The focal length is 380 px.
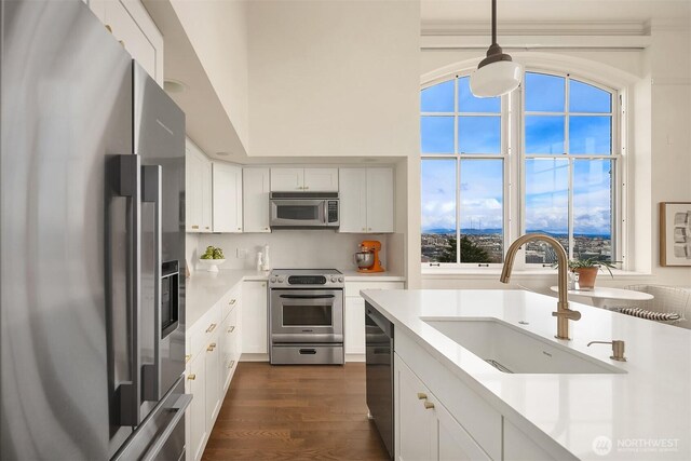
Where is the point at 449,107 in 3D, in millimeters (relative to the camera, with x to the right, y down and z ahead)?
(1284, -1517, 4711)

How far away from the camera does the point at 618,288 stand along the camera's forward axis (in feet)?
13.6

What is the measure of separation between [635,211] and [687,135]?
1.00 meters

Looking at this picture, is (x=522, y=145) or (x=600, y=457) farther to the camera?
(x=522, y=145)

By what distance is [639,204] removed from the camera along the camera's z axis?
15.0 feet

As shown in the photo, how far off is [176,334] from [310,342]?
2749 mm

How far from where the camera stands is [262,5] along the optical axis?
3740 millimetres

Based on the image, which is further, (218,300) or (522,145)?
(522,145)

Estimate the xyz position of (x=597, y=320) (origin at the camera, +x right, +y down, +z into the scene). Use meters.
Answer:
(1.09, 0.39, 1.65)

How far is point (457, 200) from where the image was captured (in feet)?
15.2

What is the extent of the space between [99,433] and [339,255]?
3891 millimetres

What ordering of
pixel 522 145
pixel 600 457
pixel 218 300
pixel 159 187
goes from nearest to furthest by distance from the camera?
1. pixel 600 457
2. pixel 159 187
3. pixel 218 300
4. pixel 522 145

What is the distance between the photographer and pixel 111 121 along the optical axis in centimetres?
74

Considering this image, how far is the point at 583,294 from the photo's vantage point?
348cm

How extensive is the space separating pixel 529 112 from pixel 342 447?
169 inches

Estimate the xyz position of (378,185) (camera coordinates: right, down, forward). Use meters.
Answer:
(0.37, -0.50, 4.25)

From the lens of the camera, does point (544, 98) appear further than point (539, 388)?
Yes

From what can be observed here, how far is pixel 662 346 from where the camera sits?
4.11 feet

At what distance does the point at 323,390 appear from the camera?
10.4ft

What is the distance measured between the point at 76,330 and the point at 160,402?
22.2 inches

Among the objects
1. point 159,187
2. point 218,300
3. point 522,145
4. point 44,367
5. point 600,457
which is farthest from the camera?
point 522,145

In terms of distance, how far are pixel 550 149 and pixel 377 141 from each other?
2.39 meters

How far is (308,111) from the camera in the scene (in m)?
3.79
